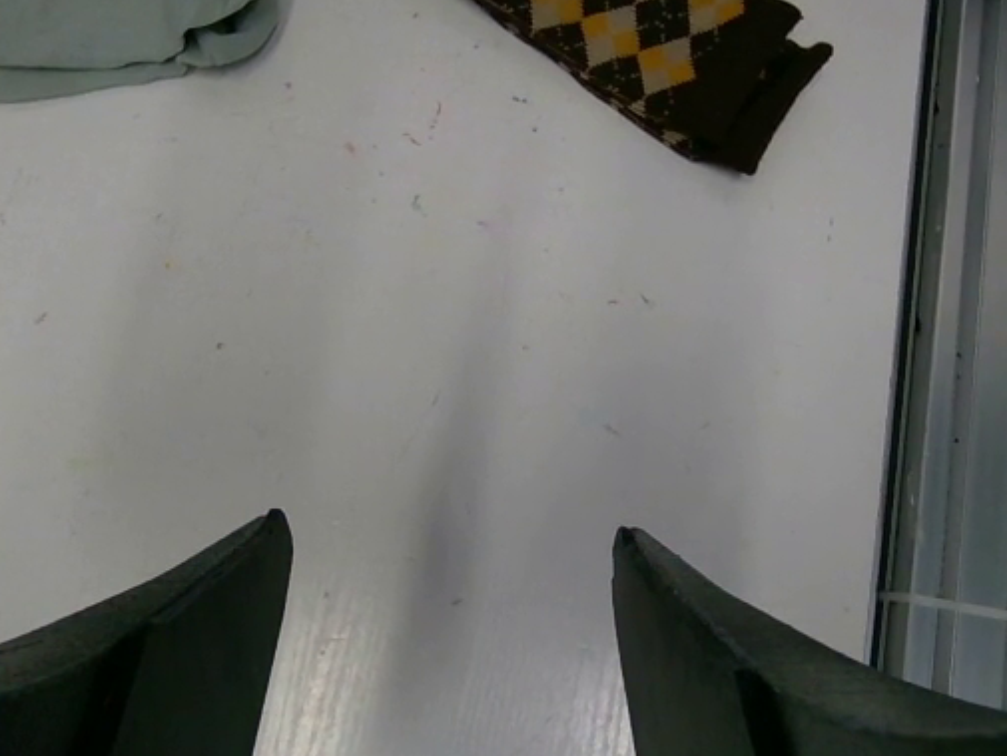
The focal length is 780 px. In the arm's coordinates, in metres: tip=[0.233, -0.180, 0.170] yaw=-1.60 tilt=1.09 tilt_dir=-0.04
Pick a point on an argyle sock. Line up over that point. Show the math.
Argyle sock: pixel (686, 48)
Where the gripper would land: (460, 577)
Offset right in the picture: about 0.096 m
Offset up in the picture: about 0.232 m
Picture right, in the arm's axes = (cos(yaw), sin(yaw)) = (cos(-1.60), sin(-1.60)) = (-0.029, -1.000)
Picture up, in the arm's axes = (-sin(yaw), cos(yaw)) = (1.000, -0.029)
Move = offset right * picture right + offset up * picture up = 0.096 * (-0.029, -1.000) + 0.232 * (1.000, -0.029) = (0.229, -0.103) m
Goal = tip + move = (0.233, -0.180) + (0.229, -0.103) = (0.462, -0.283) m
Length of the move = sqrt(0.229^2 + (-0.103)^2) = 0.251 m
Lined up before moving (within 0.02 m)? 0.251 >= 0.02, so no
